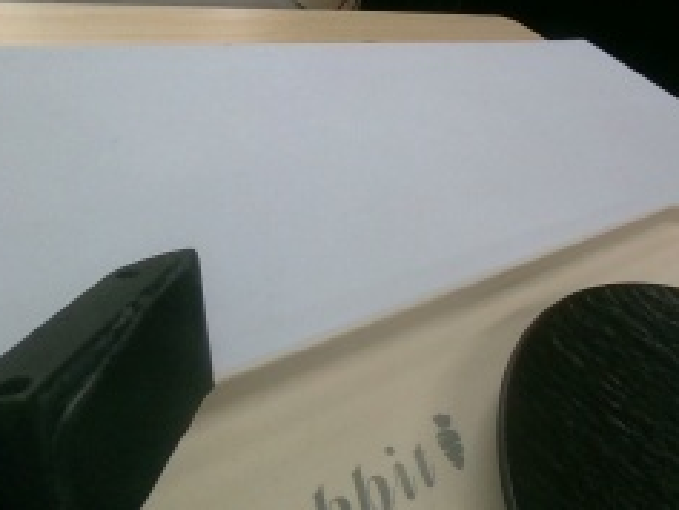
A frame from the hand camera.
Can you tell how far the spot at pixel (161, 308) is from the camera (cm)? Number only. 8.0
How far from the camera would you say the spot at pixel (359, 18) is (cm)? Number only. 54.6
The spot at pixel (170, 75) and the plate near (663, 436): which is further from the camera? spot at pixel (170, 75)
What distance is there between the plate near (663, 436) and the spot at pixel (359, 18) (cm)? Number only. 45.1
